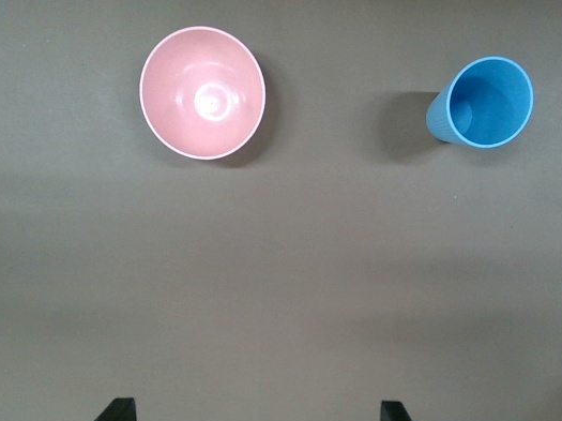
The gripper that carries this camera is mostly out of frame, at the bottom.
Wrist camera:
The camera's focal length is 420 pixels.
Operator: Teleop check — nudging the hand 50 centimetres forward, would it still be short of the pink bowl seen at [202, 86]? Answer yes or no.
Robot: No.
Operator: Does the end effector have to travel left to line up with the pink bowl? Answer yes or no.
Robot: Yes.
Operator: Robot, how far up or down in your own frame do you need to shift to line up with the pink bowl, in cm? Use signs: + is down.
Robot: -22.2
Operator: Please say distance from gripper finger tip until the blue cup seen at [483, 109]. (Unit: cm)
Robot: 44.7
